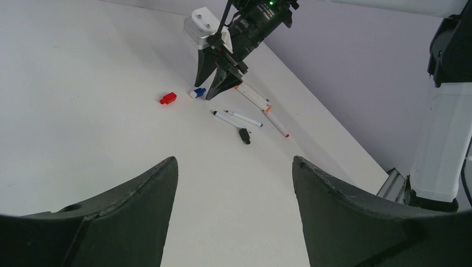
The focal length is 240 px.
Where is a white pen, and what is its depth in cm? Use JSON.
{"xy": [276, 122], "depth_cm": 56.2}
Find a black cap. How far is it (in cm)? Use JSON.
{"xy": [243, 132], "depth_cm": 47.1}
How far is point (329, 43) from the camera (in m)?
0.78
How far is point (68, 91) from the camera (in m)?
0.35
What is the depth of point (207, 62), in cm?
43.4
